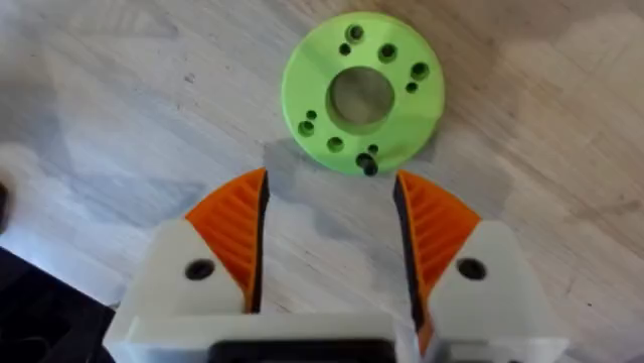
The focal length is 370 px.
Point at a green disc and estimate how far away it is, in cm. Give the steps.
Pixel: (365, 40)
Opposite edges: (310, 154), (415, 31)
Size in the image = √((415 − 310)² + (154 − 31)²) = 162 px
Physical size ≈ 8.7 cm
Depth = focal length × physical size ÷ size in the image = 370 × 8.7 ÷ 162 = 19.9 cm
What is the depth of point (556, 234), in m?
0.239
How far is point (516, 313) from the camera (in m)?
0.106
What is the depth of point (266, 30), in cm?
21.1
